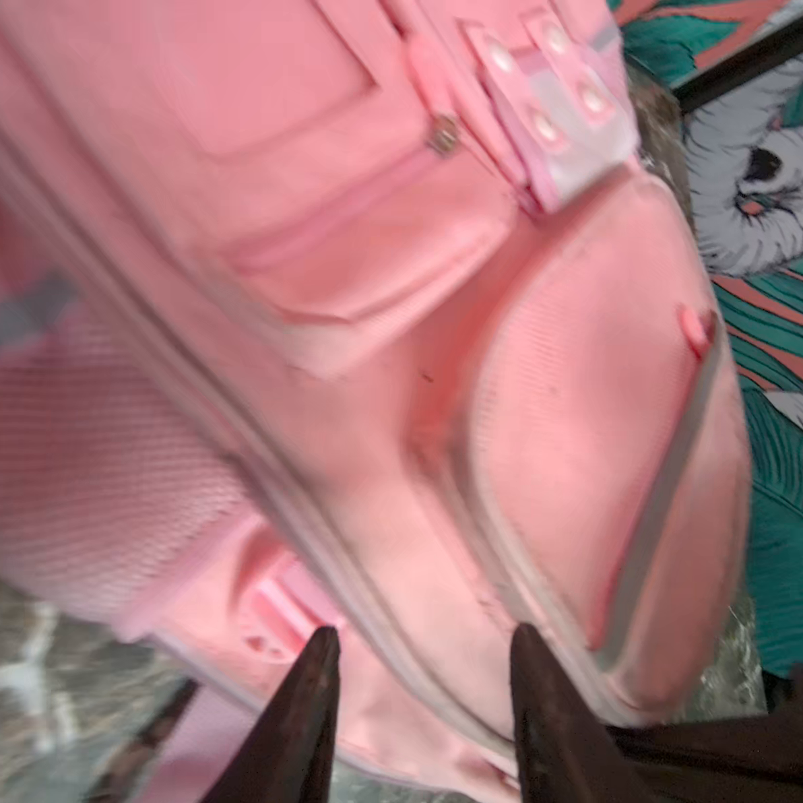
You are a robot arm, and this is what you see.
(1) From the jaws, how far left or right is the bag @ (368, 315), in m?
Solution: Left 0.012 meters.
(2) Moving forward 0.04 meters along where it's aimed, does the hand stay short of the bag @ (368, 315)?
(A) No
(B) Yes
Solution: B
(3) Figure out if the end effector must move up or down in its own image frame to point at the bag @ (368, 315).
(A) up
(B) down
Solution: A
